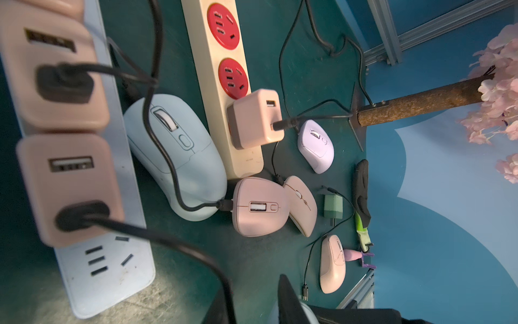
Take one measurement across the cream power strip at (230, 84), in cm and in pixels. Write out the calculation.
Physical size: about 4.9 cm
Opposite edges: (201, 91), (248, 81)
Size in the image = sqrt((248 - 201)^2 + (91 - 81)^2) = 48 px
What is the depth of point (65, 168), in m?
0.069
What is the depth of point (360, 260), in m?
0.531
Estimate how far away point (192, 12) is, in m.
0.163
